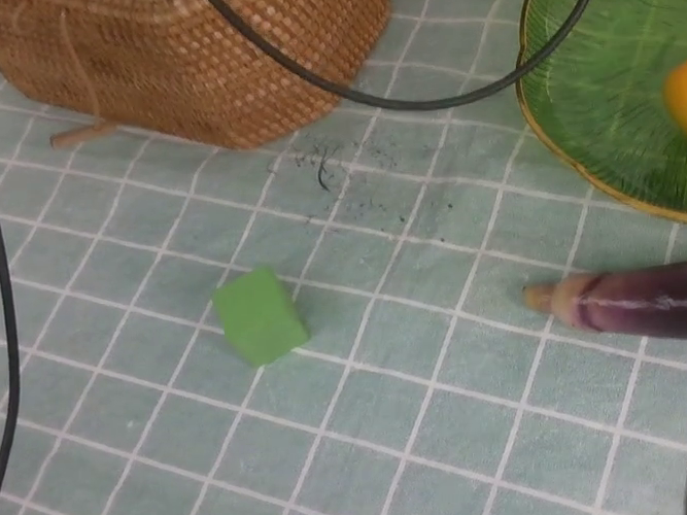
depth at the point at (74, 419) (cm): 52.8
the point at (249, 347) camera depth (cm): 49.4
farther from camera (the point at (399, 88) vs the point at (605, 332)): point at (399, 88)
